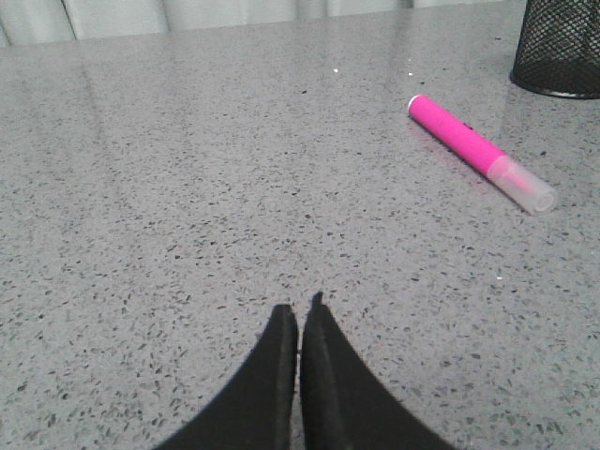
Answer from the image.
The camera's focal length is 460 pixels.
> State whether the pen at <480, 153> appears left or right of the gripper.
right
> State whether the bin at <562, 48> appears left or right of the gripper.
right
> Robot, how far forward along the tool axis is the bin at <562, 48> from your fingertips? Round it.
approximately 0.26 metres
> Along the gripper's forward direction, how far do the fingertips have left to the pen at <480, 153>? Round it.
approximately 0.15 metres
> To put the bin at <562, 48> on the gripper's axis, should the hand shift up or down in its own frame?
up
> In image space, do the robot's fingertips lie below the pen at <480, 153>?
yes
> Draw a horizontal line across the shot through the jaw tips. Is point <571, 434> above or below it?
below
